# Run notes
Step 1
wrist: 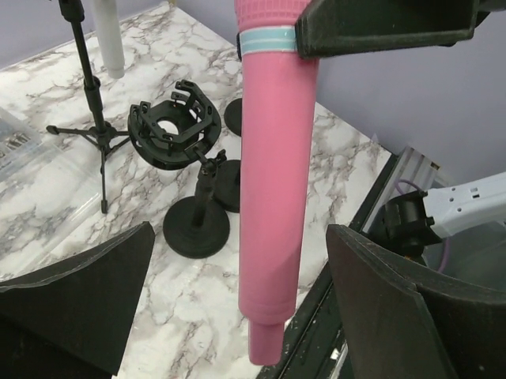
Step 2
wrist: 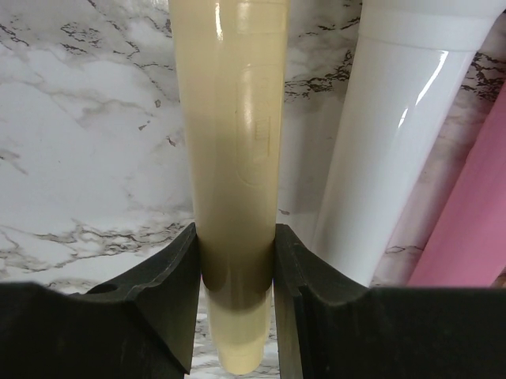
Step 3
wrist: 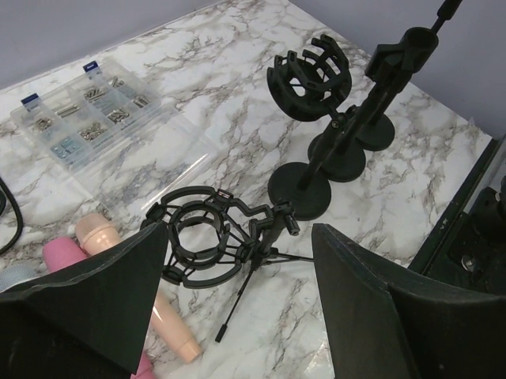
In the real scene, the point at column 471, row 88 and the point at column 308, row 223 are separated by 534 mm, point to point.
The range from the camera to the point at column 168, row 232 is 251 mm.
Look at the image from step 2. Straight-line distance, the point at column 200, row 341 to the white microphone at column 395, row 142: 194 mm.
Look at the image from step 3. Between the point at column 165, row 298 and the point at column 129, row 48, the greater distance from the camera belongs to the point at column 129, row 48.
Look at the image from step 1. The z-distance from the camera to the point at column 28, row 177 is 494 mm.
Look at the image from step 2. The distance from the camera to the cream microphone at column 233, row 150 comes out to 97 mm.
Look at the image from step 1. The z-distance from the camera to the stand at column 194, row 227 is 500 mm.
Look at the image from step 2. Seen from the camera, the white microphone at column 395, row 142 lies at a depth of 102 mm.
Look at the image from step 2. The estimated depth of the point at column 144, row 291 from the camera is 65 mm.
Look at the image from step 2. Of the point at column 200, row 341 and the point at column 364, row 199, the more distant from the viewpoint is the point at column 200, row 341.
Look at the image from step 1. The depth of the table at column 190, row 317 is 448 mm.
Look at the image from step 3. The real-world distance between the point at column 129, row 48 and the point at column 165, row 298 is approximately 527 mm.
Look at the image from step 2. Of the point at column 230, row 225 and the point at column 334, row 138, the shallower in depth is the point at column 230, row 225.
